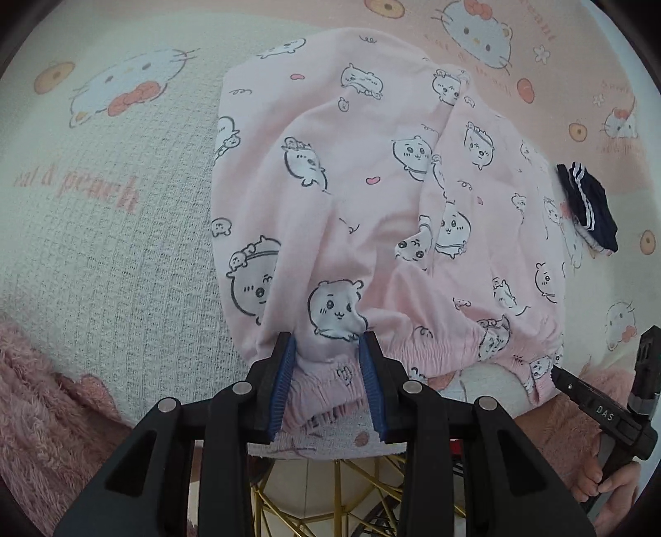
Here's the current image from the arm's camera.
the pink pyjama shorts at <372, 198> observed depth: 12.0cm
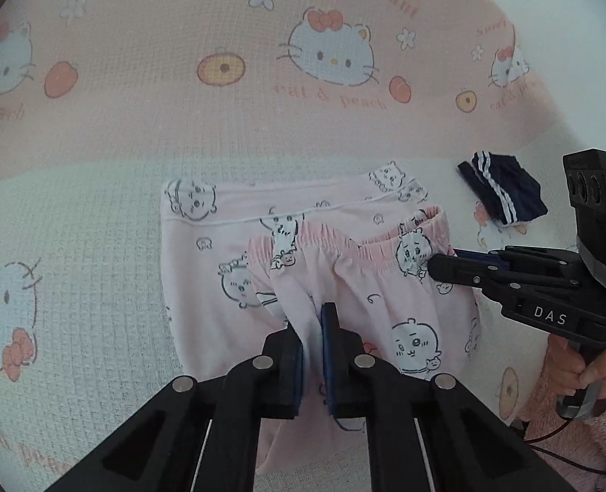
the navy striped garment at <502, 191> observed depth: 29.8cm
